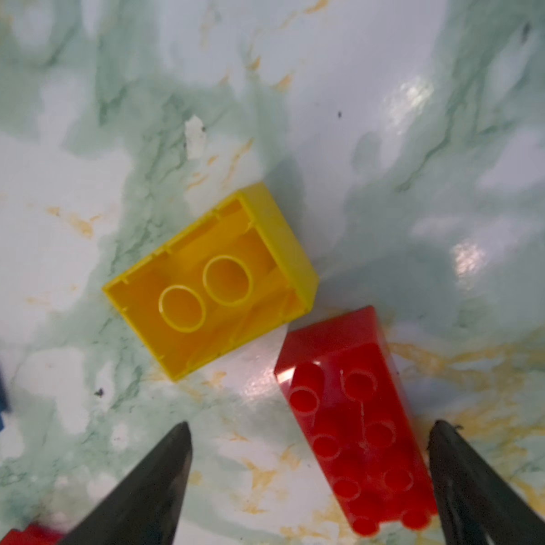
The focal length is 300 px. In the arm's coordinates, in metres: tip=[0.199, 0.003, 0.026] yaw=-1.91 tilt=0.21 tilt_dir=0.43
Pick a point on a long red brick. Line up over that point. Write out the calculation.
Long red brick: at (359, 425)
Spot straight below the gripper: (303, 439)
Error right in the image ~ 0.015 m
Error up in the image ~ 0.011 m
Image right, in the arm's axes = (cos(yaw), sin(yaw)) = (cos(-1.91), sin(-1.91)) = (-0.333, -0.943)
Image up, in the arm's axes = (-sin(yaw), cos(yaw)) = (0.943, -0.333)
Move = error right * image right + error up * image up = 0.015 * (-0.333, -0.943) + 0.011 * (0.943, -0.333) = (0.005, -0.018) m
Goal = tip + move = (0.199, 0.003) + (0.005, -0.018) = (0.204, -0.015) m
Distance to move = sqrt(0.005**2 + (-0.018)**2) = 0.019 m
Lined up before the move (within 0.02 m)? 0.019 < 0.02, so yes
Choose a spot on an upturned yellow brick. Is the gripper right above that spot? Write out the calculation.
Upturned yellow brick: at (212, 287)
Spot straight below the gripper: (303, 439)
Error right in the image ~ -0.023 m
Error up in the image ~ 0.048 m
Image right, in the arm's axes = (cos(yaw), sin(yaw)) = (cos(-1.91), sin(-1.91)) = (-0.333, -0.943)
Image up, in the arm's axes = (-sin(yaw), cos(yaw)) = (0.943, -0.333)
Move = error right * image right + error up * image up = -0.023 * (-0.333, -0.943) + 0.048 * (0.943, -0.333) = (0.053, 0.006) m
Goal = tip + move = (0.199, 0.003) + (0.053, 0.006) = (0.252, 0.009) m
Distance to move = sqrt(0.053**2 + 0.006**2) = 0.053 m
Lined up (within 0.02 m)? 0.053 >= 0.02, so no
